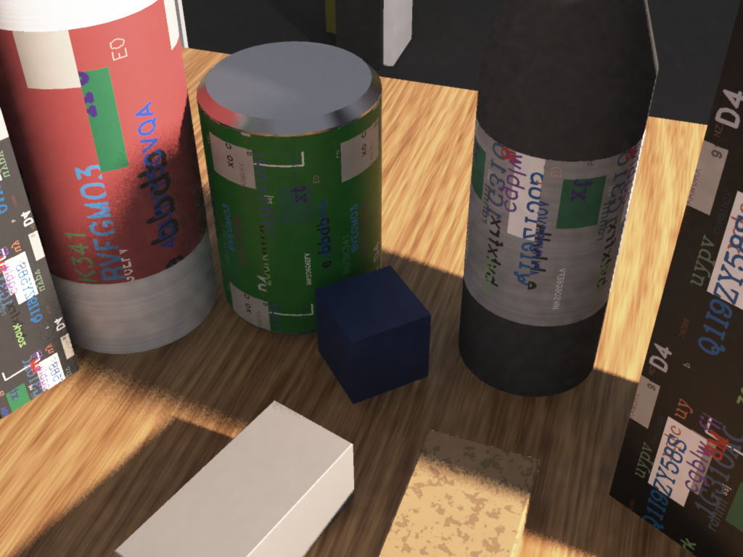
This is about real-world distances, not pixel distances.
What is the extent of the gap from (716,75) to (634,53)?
1831 millimetres

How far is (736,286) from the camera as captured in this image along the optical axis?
0.252m

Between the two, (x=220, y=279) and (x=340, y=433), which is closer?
(x=340, y=433)

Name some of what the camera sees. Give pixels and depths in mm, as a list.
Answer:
- can (292, 176): 346 mm

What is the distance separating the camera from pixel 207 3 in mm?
2261

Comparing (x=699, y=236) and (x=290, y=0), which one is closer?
(x=699, y=236)

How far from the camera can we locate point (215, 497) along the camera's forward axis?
0.981ft

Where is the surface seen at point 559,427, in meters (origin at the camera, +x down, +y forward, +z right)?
(0.060, 0.363, 0.075)

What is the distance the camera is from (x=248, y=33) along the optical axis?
212.7cm

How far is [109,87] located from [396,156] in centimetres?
22.7

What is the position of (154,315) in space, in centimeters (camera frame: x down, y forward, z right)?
(1.6, 38.7, -9.3)

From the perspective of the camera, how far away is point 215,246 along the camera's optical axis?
1.493 ft

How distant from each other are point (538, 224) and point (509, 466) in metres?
0.087

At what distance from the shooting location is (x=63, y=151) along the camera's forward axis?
330 millimetres

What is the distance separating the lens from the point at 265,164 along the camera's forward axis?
0.343 metres

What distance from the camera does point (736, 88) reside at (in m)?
0.225

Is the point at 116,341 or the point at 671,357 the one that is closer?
the point at 671,357

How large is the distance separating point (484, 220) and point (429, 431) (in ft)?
0.267
